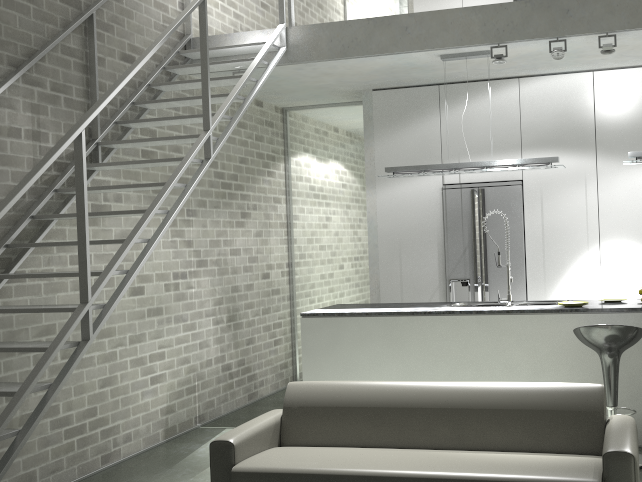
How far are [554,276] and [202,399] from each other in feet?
11.0

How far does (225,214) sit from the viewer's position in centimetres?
823

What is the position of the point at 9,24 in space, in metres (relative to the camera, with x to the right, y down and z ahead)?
(-1.89, -1.32, 5.53)

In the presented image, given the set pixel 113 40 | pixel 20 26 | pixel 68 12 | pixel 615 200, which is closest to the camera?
pixel 20 26

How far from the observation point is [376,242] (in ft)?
28.3

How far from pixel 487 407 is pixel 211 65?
368 centimetres

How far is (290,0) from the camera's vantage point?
24.0ft

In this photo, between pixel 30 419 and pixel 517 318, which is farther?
pixel 517 318

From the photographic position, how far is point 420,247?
8493 millimetres

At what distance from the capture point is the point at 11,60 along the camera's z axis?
553 cm

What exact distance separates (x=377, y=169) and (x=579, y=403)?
443 centimetres

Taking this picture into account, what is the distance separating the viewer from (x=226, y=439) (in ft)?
14.9

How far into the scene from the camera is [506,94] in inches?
323

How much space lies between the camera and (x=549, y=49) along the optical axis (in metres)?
6.63

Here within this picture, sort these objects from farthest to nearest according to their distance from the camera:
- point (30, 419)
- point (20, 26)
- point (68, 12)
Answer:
point (68, 12) > point (20, 26) > point (30, 419)

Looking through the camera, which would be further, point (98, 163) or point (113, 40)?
point (113, 40)

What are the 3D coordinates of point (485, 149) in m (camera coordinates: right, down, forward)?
(1.55, -0.86, 8.27)

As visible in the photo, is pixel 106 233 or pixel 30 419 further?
pixel 106 233

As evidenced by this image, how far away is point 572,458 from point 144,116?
413cm

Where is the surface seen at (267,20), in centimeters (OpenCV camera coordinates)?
(-56, -231, 935)

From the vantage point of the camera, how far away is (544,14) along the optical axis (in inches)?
261

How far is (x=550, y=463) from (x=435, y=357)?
2.37m

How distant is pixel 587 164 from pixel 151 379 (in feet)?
14.0
